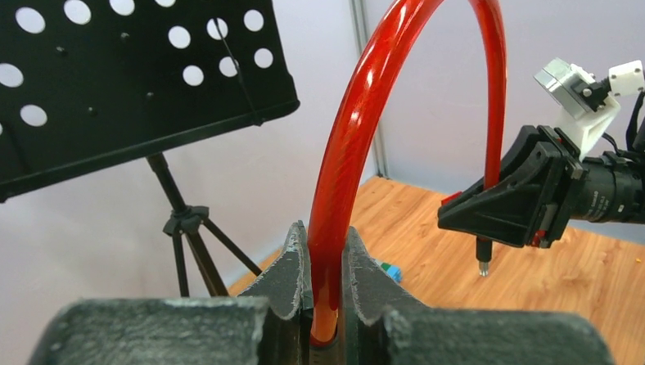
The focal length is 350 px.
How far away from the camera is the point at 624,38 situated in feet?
1.91

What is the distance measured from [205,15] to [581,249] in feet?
2.55

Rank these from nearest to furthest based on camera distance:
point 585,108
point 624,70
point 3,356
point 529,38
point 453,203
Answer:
point 624,70, point 585,108, point 453,203, point 3,356, point 529,38

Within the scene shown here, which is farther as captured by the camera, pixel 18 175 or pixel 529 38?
pixel 529 38

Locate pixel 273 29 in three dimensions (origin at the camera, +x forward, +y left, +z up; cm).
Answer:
(42.7, 5.8, 18.2)

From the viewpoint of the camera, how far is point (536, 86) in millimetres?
712

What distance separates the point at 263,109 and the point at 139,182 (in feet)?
1.13

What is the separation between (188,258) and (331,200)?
0.72 metres

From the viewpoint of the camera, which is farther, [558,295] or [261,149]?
[261,149]

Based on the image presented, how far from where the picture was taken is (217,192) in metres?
0.77

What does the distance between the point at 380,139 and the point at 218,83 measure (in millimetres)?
729

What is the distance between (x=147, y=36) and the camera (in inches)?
15.41

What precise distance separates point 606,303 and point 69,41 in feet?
2.77

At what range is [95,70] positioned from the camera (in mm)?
389

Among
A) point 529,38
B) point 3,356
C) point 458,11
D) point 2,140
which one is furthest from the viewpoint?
point 458,11

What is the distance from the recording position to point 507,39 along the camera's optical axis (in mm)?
713

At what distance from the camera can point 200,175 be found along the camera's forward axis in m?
0.74

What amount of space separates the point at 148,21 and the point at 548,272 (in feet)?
2.48

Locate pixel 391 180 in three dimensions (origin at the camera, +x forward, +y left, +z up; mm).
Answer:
(1066, -209, 6)

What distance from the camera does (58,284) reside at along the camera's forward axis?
23.66 inches

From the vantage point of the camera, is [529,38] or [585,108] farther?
[529,38]

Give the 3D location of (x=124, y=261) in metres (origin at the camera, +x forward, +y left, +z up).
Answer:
(0.669, 0.372, -0.149)

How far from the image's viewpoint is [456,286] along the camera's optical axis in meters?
0.68
